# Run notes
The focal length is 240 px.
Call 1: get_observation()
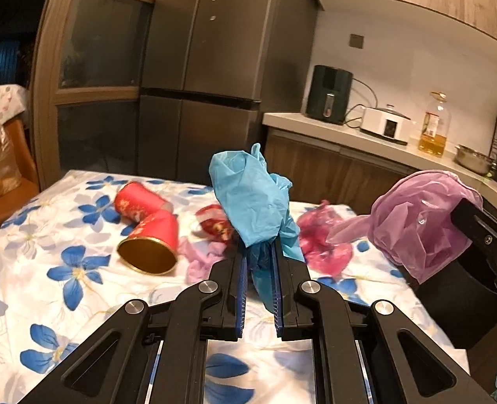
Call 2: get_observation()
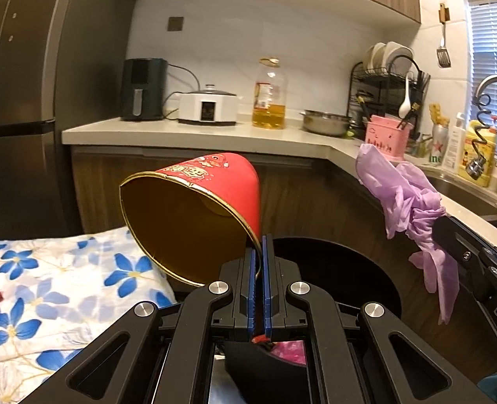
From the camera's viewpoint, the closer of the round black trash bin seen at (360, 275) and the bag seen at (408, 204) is the bag.
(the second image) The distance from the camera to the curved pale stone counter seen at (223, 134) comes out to 76 cm.
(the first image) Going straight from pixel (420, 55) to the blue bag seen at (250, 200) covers 157 cm.
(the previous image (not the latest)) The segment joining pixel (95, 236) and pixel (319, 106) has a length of 113 cm.
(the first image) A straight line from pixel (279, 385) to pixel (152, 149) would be 124 cm long.
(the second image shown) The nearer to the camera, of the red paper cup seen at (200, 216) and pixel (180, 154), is the red paper cup seen at (200, 216).
